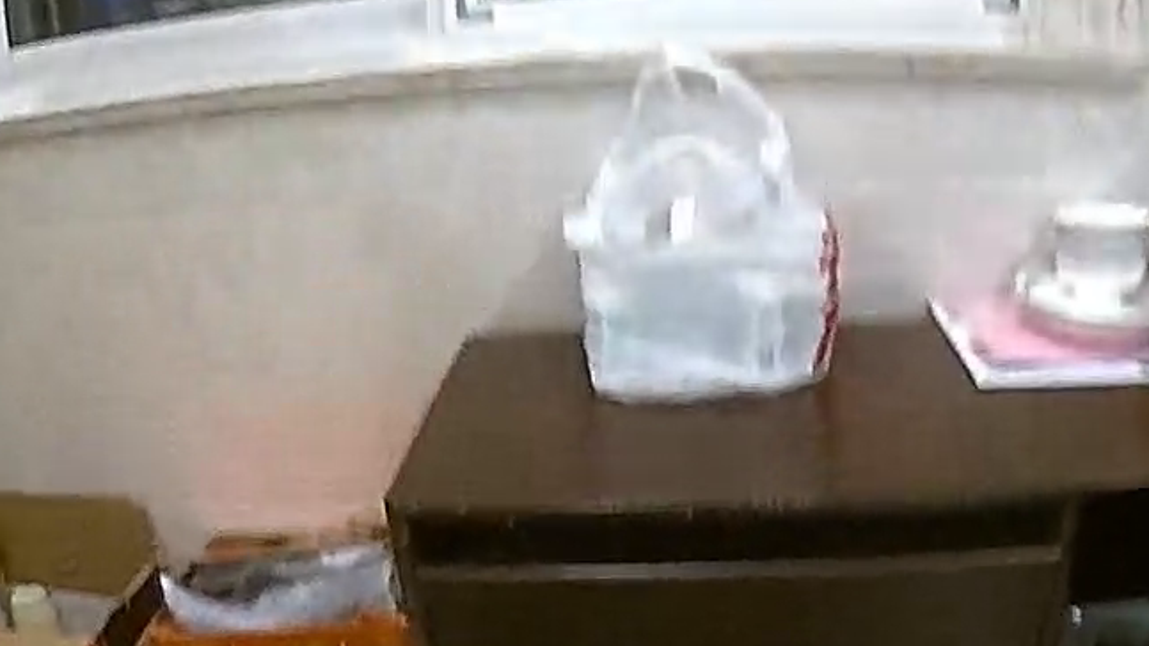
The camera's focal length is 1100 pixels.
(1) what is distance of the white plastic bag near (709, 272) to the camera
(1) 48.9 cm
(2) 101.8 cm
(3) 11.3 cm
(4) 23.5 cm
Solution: 2
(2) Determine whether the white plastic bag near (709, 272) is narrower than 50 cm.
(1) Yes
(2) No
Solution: 1
